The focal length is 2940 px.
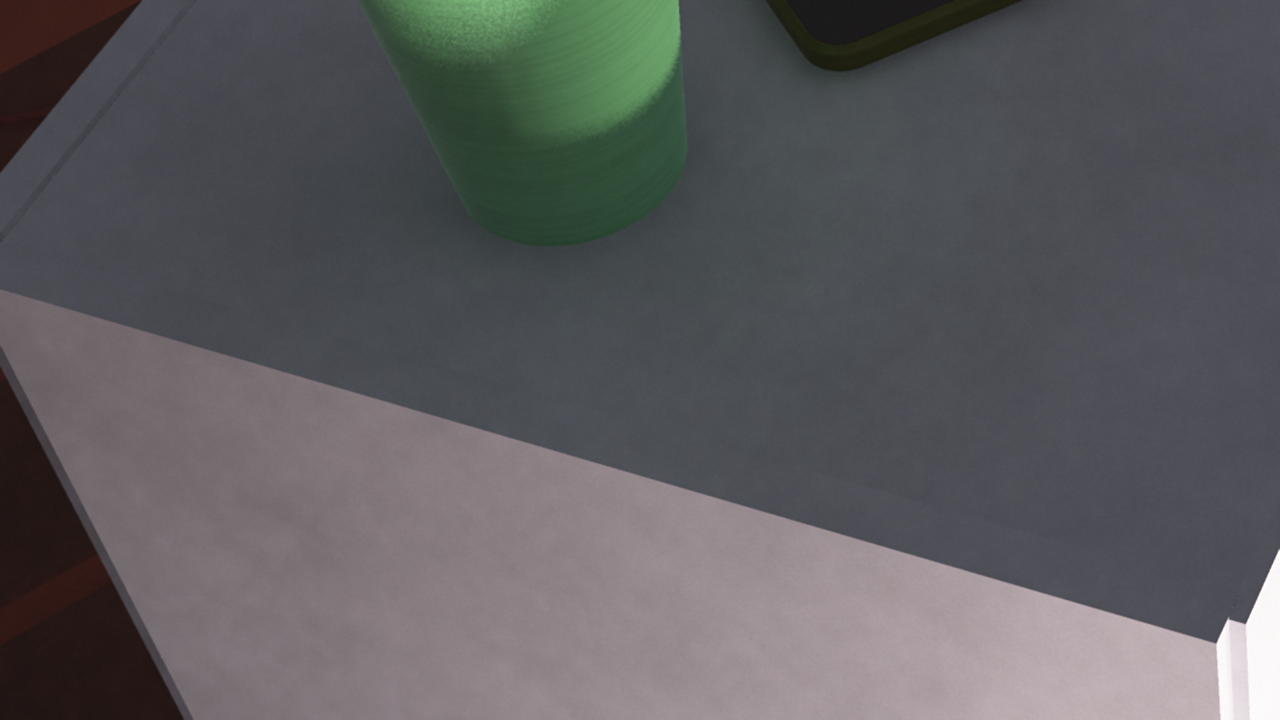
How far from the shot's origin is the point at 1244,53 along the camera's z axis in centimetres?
65.7

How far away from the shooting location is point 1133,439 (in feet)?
1.940

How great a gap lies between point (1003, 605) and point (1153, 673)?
32mm

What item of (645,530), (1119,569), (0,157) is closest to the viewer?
(1119,569)

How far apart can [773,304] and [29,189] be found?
18.9 cm

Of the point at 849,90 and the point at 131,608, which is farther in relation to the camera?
the point at 131,608

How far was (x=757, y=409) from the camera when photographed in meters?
0.614

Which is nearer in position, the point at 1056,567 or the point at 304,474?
the point at 1056,567

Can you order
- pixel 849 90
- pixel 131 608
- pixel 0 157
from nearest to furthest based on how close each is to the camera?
pixel 849 90 → pixel 131 608 → pixel 0 157

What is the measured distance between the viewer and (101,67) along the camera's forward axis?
2.378 ft

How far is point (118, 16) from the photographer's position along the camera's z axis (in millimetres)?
2210

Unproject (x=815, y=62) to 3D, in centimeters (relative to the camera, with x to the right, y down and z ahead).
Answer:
(4.0, -6.8, 67.6)

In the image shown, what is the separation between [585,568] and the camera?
648 mm

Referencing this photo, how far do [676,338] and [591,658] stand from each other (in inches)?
3.52

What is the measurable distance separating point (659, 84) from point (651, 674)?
136 mm

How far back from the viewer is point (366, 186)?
68.0 centimetres

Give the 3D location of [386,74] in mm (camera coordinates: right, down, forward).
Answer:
(-61, -68, 704)

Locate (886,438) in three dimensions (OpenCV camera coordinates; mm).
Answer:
(51, 16, 603)

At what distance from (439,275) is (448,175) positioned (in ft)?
0.075

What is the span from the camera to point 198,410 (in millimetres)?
677

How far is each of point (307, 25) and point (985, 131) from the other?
175 millimetres

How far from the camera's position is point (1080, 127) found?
651mm
